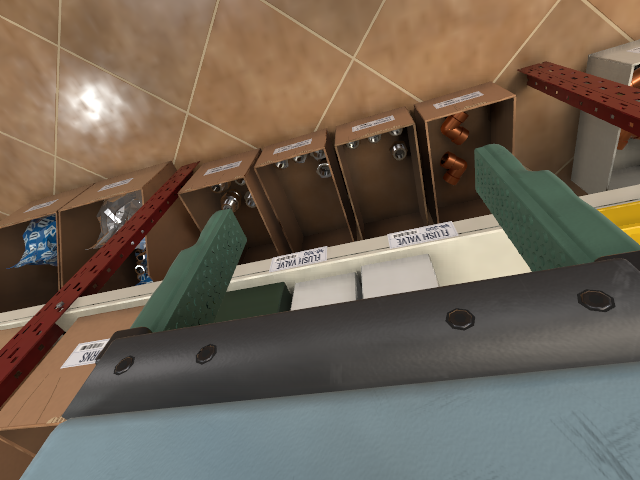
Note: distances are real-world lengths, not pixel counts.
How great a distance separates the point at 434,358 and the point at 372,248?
1.041ft

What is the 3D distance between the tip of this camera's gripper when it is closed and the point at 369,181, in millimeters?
751

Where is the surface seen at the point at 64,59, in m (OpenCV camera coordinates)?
(-0.589, -0.416, 0.749)

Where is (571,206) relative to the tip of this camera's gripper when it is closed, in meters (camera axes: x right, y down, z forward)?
(0.056, 0.010, -0.062)

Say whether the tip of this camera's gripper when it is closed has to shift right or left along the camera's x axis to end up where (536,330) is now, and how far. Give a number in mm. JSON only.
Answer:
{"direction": "right", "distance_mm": 21}

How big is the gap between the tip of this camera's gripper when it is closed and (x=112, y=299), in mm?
430

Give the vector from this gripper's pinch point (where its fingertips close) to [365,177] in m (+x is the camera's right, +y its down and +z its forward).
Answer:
(0.109, -0.149, 0.721)

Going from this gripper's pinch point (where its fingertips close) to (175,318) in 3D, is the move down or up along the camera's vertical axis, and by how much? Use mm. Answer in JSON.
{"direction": "down", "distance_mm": 44}

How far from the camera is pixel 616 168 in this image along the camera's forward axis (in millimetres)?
817

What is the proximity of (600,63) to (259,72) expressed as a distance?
70.8 cm

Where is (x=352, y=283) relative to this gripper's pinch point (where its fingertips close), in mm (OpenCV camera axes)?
(23, 67, 209)

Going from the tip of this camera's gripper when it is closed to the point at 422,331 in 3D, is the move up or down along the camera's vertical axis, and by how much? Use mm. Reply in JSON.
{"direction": "down", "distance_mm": 35}

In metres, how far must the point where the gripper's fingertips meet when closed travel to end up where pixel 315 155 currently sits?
0.70

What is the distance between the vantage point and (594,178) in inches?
29.51

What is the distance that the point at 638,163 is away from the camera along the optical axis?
2.644 feet

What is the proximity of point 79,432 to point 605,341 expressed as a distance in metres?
0.09

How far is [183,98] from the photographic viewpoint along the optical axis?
78.4 centimetres

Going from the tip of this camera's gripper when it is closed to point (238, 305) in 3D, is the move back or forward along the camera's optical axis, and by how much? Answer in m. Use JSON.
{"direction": "forward", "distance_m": 0.228}

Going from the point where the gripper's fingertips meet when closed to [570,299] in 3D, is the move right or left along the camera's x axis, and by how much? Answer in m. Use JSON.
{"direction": "right", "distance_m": 0.028}

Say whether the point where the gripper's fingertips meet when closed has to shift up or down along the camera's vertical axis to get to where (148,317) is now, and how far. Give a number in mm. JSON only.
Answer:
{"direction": "down", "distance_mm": 44}
